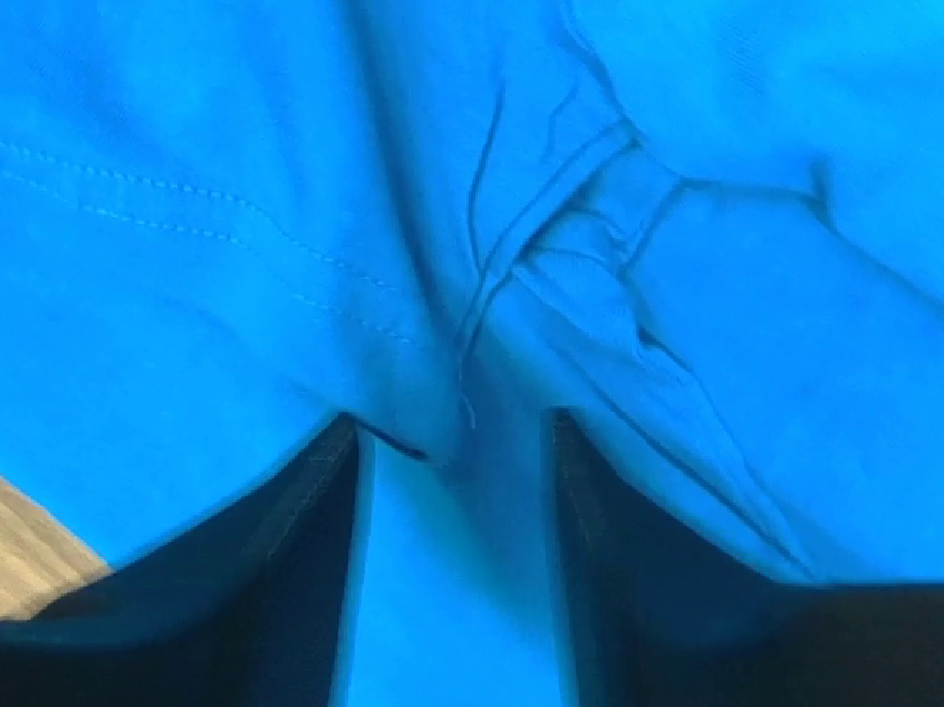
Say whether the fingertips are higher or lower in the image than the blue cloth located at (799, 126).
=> lower
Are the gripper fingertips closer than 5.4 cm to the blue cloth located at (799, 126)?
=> no
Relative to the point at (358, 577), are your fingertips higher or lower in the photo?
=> higher
